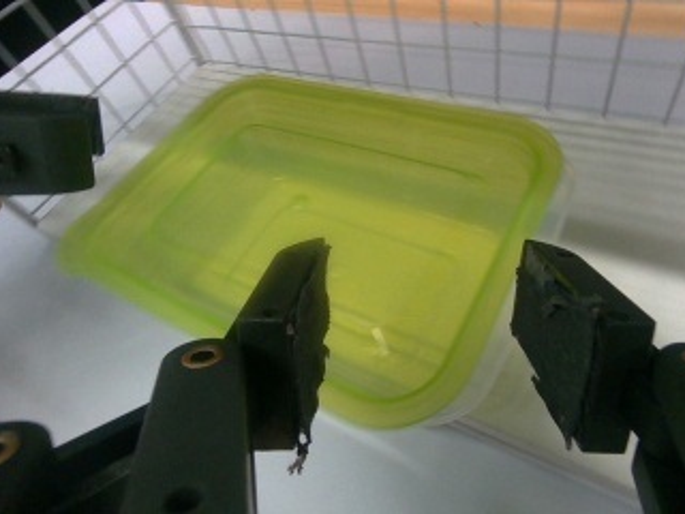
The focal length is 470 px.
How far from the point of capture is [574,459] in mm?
137

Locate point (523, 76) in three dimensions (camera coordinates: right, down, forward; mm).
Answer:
(99, -99, 246)

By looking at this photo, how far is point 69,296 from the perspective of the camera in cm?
25.1

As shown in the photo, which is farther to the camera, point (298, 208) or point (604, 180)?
point (298, 208)

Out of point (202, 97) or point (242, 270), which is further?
point (202, 97)

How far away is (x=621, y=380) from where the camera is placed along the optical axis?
67 millimetres

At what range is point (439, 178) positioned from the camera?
21.1cm

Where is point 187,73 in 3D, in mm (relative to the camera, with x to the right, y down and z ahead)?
(-108, -128, 333)

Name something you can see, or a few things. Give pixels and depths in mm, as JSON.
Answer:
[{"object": "box", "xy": [352, 202], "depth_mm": 217}]

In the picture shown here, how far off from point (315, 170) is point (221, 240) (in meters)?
0.06

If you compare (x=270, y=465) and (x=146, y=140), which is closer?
(x=270, y=465)

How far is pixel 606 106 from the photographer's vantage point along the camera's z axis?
0.21m

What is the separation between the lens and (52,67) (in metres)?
0.41

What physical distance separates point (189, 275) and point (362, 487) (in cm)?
12.0

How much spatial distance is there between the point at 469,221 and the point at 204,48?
24.6 cm

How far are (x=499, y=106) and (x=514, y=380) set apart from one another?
14.7cm

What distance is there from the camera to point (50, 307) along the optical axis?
24.9 centimetres

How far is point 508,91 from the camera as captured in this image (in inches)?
9.46
